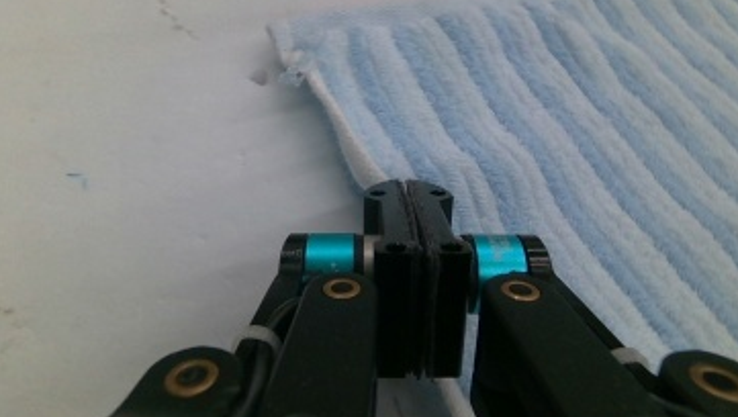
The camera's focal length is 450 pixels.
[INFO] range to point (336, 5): 0.165 meters
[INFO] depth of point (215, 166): 0.121 meters
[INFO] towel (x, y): (589, 107)
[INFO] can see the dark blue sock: 0
